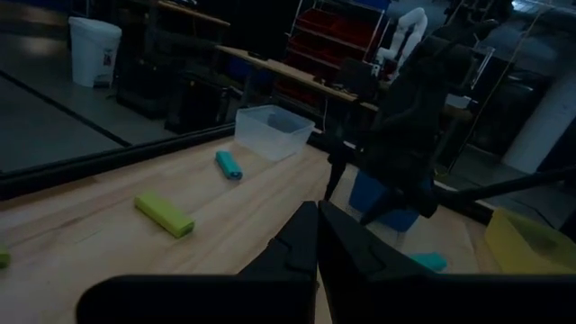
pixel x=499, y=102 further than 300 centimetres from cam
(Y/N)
Y.
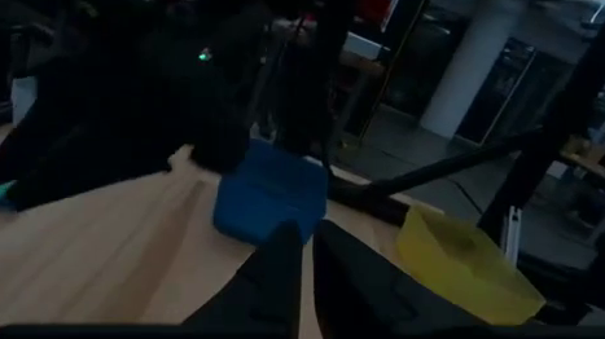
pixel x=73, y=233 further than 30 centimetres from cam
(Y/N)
Y.
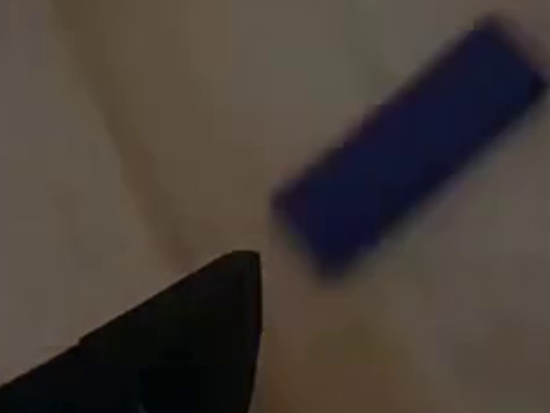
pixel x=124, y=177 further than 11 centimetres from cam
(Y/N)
Y.
